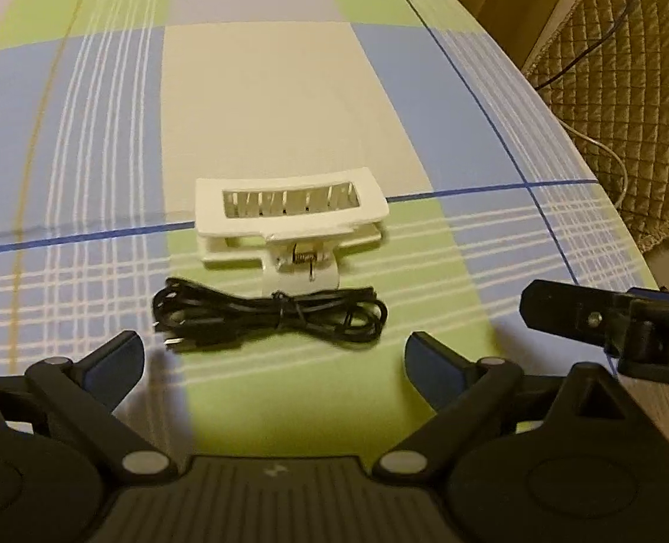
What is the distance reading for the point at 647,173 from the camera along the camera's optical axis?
56.2 centimetres

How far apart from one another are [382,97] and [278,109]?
7.3cm

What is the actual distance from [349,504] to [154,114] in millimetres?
233

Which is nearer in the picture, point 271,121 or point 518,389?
point 518,389

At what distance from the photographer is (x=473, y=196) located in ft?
0.82

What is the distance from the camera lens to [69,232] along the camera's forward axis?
0.591 ft

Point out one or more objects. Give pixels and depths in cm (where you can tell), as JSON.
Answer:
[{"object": "quilted chair", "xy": [652, 79]}, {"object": "white plastic hair clip", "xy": [290, 218], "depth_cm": 18.3}, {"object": "bundled black cable", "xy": [269, 316]}]

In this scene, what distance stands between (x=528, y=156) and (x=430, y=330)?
16.3 centimetres

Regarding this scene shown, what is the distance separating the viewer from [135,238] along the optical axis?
18.8 cm

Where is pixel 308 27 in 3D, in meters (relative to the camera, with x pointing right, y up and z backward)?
(-0.016, 0.184, -0.297)

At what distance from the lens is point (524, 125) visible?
30.0 cm

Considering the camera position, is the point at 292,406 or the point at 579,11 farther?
the point at 579,11

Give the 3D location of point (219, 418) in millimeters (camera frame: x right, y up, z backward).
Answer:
(-44, -59, -163)

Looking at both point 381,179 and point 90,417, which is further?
point 381,179

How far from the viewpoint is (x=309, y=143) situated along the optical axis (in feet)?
0.79

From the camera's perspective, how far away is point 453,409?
81mm

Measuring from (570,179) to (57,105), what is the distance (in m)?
0.35

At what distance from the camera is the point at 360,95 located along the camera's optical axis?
0.885ft
